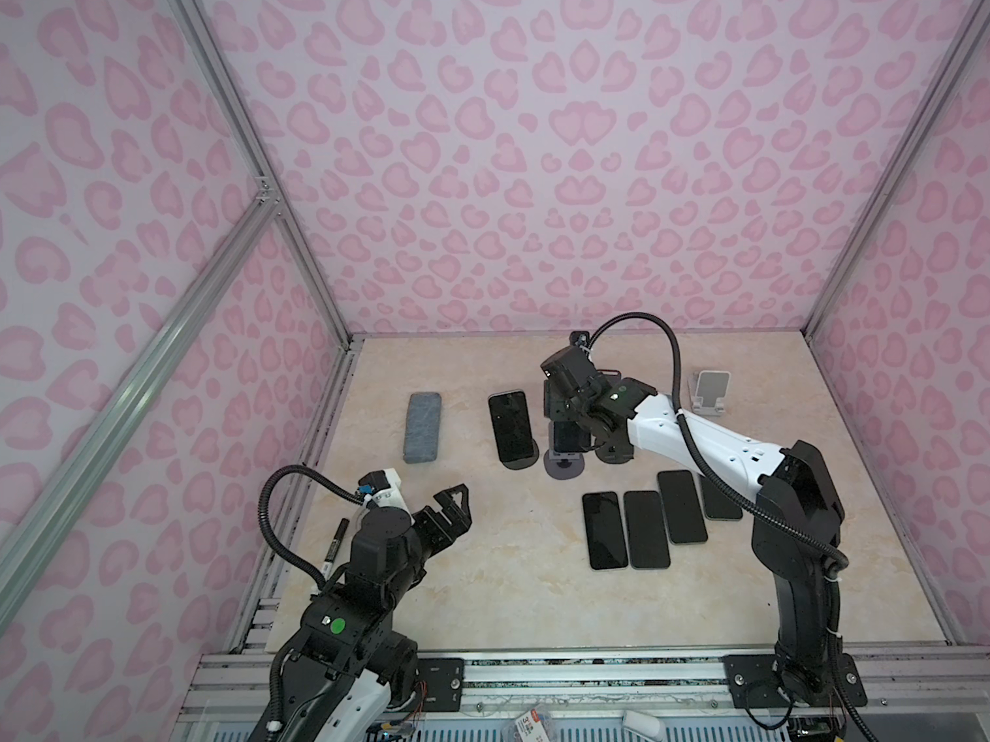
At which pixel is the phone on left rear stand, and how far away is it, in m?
(509, 411), 0.910 m
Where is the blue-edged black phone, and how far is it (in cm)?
(649, 547), 87.5 cm
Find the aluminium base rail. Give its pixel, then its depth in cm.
(958, 688), 74.8 cm
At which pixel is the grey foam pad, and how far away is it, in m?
(422, 425), 1.020 m
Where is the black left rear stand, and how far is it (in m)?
(515, 453), 0.943 m
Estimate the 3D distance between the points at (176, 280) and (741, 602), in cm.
103.5
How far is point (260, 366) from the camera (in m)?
0.940
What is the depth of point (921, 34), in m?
0.780
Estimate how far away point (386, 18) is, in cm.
76.4
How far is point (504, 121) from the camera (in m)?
0.883
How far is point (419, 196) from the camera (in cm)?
98.0
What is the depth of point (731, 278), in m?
1.153
